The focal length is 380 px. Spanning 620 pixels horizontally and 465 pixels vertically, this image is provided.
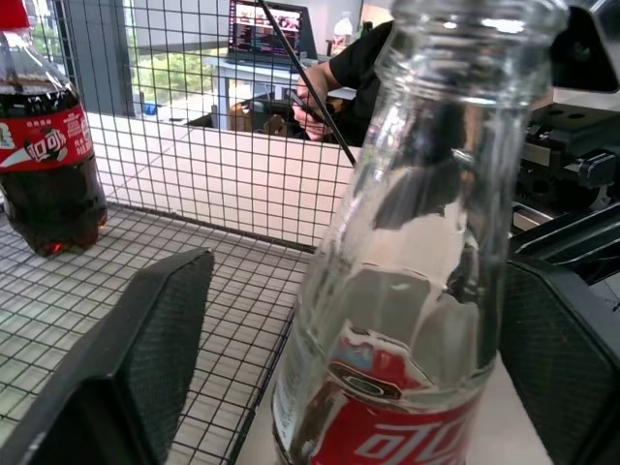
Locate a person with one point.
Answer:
(343,72)

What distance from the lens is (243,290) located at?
10.30 inches

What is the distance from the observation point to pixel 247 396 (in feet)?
0.634

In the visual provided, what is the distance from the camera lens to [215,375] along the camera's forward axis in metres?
0.202

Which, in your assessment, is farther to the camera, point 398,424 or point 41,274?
point 41,274

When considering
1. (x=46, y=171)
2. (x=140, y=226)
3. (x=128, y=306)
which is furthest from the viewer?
(x=140, y=226)

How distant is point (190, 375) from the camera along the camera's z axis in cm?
7.9

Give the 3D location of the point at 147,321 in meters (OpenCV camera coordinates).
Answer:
(-0.026, 0.014, 0.062)

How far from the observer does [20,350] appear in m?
0.201

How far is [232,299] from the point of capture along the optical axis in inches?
9.96

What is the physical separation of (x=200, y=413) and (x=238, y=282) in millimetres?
100

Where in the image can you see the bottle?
[407, 291]

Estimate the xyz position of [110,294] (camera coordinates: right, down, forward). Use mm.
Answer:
(-128, 40, 244)

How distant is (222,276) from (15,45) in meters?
0.184

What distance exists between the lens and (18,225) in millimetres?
254

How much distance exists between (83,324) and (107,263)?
2.37 inches

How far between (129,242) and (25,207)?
0.071 meters

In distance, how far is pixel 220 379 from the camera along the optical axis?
200mm

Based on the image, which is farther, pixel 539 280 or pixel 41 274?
pixel 41 274
